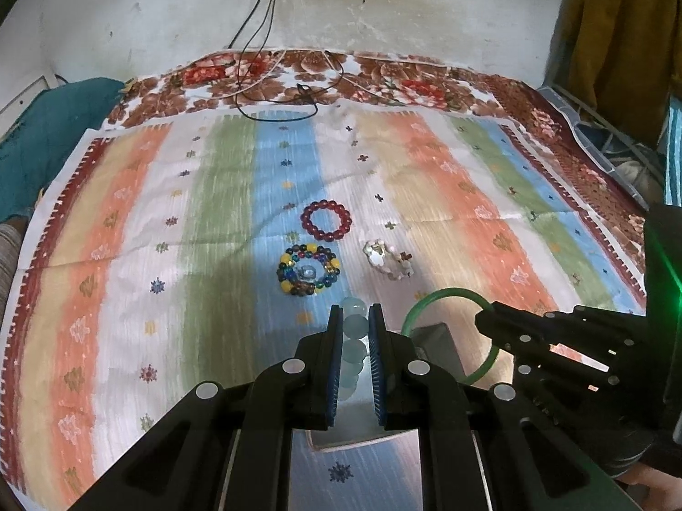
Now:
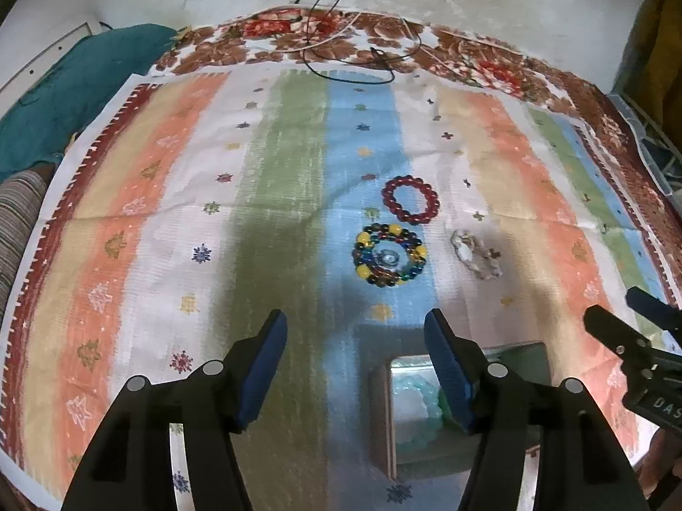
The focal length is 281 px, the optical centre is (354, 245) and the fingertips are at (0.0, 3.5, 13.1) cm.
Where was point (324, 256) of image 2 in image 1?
[254, 277]
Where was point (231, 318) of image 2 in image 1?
[184, 335]
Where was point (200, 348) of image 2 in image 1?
[162, 361]
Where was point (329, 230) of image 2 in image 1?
[257, 255]
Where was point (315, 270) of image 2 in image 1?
[248, 289]
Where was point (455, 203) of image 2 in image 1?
[367, 217]
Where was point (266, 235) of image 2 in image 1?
[207, 266]
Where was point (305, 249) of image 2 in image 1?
[239, 273]
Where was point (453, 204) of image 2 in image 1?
[365, 218]
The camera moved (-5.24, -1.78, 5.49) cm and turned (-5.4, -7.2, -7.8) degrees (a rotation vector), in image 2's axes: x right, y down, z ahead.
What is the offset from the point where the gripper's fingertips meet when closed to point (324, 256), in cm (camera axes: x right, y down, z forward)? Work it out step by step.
Match in image 1: (254, 277)
Lens distortion: too large to triangulate
Depth ≈ 28.8 cm
Right of the camera = (x − centre x) × depth ÷ focal length = (324 − 354) × 28.8 ÷ 281 = -3.1 cm
Down from the camera = (y − centre y) × depth ÷ focal length = (256 − 245) × 28.8 ÷ 281 = 1.1 cm
Offset = (right, down, depth) − fingertips = (-3.1, 1.1, 28.8) − (0.0, 3.5, 13.1) = (-3.1, -2.4, 15.7) cm
Would the fingertips close on that exact spot? no
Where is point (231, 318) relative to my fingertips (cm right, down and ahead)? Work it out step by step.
Match in image 1: (184, 335)
Lens distortion: too large to triangulate
Depth ≈ 23.5 cm
Right of the camera ≈ -11.4 cm
Down from the camera ≈ 6.7 cm
Offset = (right, down, depth) − fingertips = (-11.4, 6.7, 23.5) − (0.0, 3.5, 13.1) = (-11.4, 3.2, 10.4) cm
Would the fingertips close on that exact spot? no
